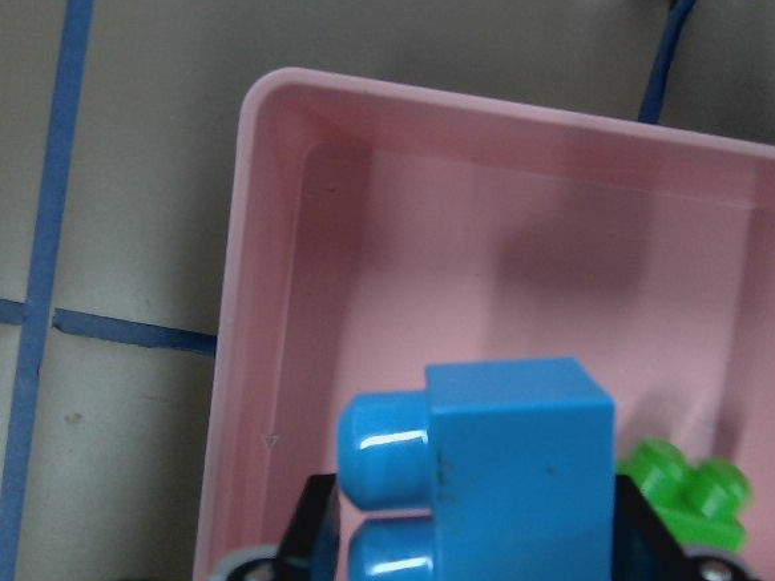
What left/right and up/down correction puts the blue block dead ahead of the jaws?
5 mm right, 20 mm up.
